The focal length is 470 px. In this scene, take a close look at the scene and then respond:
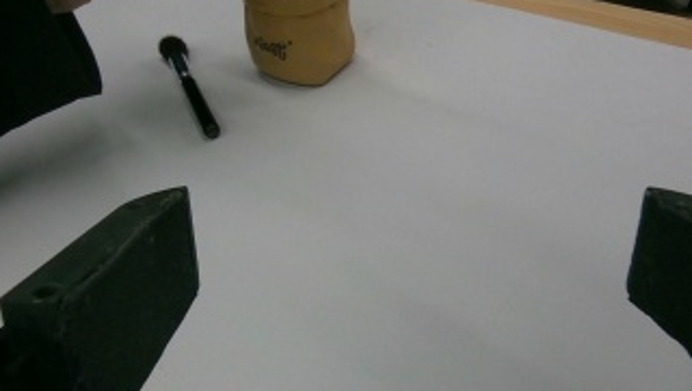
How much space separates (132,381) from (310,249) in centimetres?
18.1

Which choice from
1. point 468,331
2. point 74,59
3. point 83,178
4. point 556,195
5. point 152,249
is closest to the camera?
point 152,249

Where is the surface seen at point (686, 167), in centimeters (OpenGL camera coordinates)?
(19.6, 1.6, -25.8)

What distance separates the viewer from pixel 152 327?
7.5cm

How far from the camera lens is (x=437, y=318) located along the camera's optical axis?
0.214 metres

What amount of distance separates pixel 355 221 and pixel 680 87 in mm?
246

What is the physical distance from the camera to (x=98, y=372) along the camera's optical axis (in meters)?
0.063

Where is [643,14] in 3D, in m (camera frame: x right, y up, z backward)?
(0.281, 0.172, -0.420)

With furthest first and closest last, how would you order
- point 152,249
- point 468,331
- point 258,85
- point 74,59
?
point 258,85, point 74,59, point 468,331, point 152,249

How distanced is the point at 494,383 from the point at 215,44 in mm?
367

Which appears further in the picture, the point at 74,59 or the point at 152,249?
the point at 74,59

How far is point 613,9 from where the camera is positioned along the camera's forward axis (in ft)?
1.413

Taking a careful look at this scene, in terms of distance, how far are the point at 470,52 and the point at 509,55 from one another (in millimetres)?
30

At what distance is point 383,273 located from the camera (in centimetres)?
23.5

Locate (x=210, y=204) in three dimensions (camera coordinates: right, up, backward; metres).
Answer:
(-0.080, -0.005, -0.284)

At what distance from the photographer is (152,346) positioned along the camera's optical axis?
7.6 cm

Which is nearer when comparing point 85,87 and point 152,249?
point 152,249

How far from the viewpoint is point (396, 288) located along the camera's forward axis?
8.99 inches

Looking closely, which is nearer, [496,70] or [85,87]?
[85,87]

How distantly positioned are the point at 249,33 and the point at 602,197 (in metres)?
0.267

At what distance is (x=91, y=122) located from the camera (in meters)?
0.360

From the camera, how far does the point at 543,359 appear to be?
19.5cm

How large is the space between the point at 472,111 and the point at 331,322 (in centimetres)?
17.8
